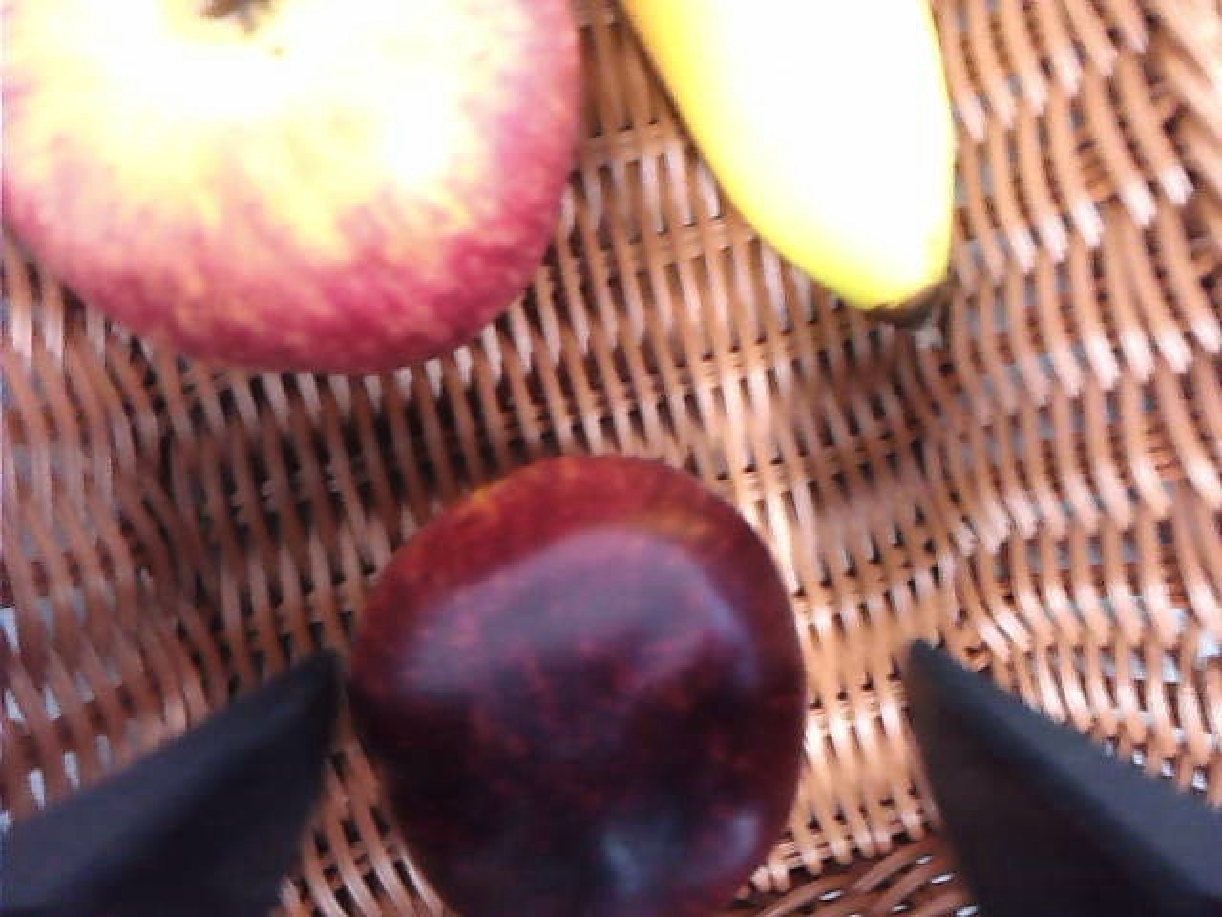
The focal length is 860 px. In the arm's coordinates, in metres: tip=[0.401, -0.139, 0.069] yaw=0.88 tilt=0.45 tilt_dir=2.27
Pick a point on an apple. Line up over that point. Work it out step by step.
Apple: pixel (579, 696)
Spot straight below the gripper: (632, 668)
Offset right in the image ~ -0.008 m
Offset up in the image ~ 0.001 m
Image right, in the arm's axes = (cos(yaw), sin(yaw)) = (cos(0.88), sin(0.88)) = (0.637, 0.771)
Image up, in the arm's axes = (-sin(yaw), cos(yaw)) = (-0.771, 0.637)
Move = offset right * image right + offset up * image up = -0.008 * (0.637, 0.771) + 0.001 * (-0.771, 0.637) = (-0.006, -0.006) m
Target = tip + move = (0.401, -0.139) + (-0.006, -0.006) = (0.395, -0.145) m
Distance to move = sqrt((-0.006)**2 + (-0.006)**2) = 0.008 m
Already lined up (within 0.02 m)? 0.008 < 0.02, so yes
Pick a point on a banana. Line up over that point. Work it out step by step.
Banana: pixel (812, 104)
Spot straight below the gripper: (632, 668)
Offset right in the image ~ 0.025 m
Offset up in the image ~ 0.079 m
Image right, in the arm's axes = (cos(yaw), sin(yaw)) = (cos(0.88), sin(0.88)) = (0.637, 0.771)
Image up, in the arm's axes = (-sin(yaw), cos(yaw)) = (-0.771, 0.637)
Move = offset right * image right + offset up * image up = 0.025 * (0.637, 0.771) + 0.079 * (-0.771, 0.637) = (-0.045, 0.070) m
Target = tip + move = (0.401, -0.139) + (-0.045, 0.070) = (0.356, -0.069) m
Distance to move = sqrt((-0.045)**2 + 0.070**2) = 0.083 m
Already lined up (within 0.02 m)? 0.083 >= 0.02, so no
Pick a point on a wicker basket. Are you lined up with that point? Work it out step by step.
Wicker basket: pixel (995, 486)
Spot straight below the gripper: (632, 668)
Offset right in the image ~ 0.066 m
Offset up in the image ~ 0.027 m
Image right, in the arm's axes = (cos(yaw), sin(yaw)) = (cos(0.88), sin(0.88)) = (0.637, 0.771)
Image up, in the arm's axes = (-sin(yaw), cos(yaw)) = (-0.771, 0.637)
Move = offset right * image right + offset up * image up = 0.066 * (0.637, 0.771) + 0.027 * (-0.771, 0.637) = (0.021, 0.068) m
Target = tip + move = (0.401, -0.139) + (0.021, 0.068) = (0.422, -0.071) m
Distance to move = sqrt(0.021**2 + 0.068**2) = 0.071 m
Lined up (within 0.02 m)? 0.071 >= 0.02, so no
